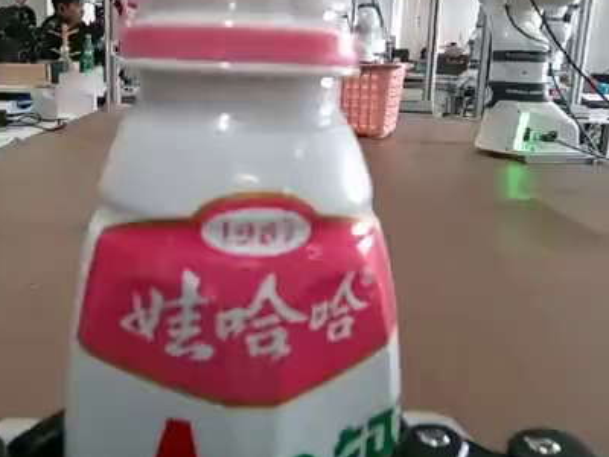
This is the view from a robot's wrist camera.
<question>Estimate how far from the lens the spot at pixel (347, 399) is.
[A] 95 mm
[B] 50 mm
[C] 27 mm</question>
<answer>A</answer>
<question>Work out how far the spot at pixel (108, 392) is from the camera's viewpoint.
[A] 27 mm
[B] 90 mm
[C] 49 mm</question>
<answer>B</answer>
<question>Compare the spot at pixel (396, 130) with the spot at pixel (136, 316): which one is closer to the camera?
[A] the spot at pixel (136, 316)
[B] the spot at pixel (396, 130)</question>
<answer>A</answer>
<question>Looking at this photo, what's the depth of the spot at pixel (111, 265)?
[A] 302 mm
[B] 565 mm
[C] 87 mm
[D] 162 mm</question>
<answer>C</answer>
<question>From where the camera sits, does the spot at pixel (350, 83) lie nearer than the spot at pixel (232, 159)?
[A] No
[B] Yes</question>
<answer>A</answer>
